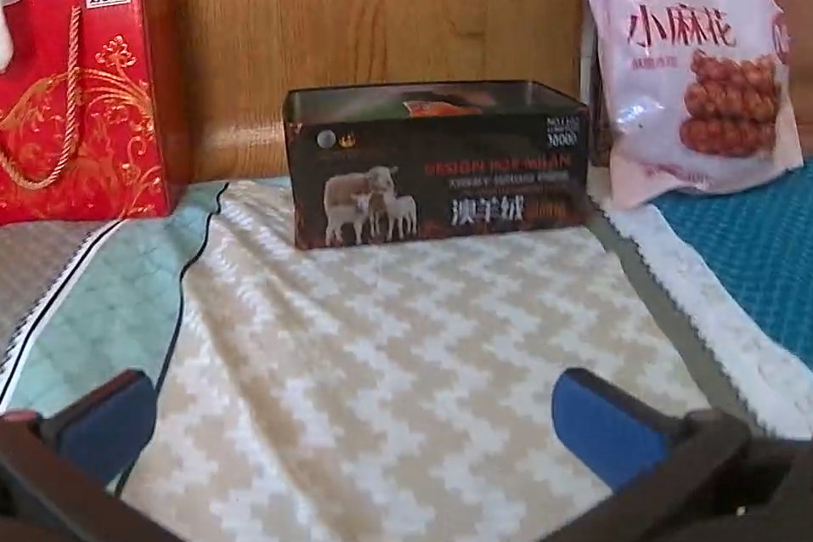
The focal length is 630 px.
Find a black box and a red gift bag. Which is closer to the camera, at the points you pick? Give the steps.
Black box: pixel (443, 160), depth ≈ 39.8 cm
Red gift bag: pixel (80, 132), depth ≈ 44.6 cm
Compare the depths: 39.8 < 44.6
Closer: black box
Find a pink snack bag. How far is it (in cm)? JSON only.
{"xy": [693, 44], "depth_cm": 41.0}
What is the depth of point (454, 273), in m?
0.371
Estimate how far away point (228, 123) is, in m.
0.561
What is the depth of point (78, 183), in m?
0.463
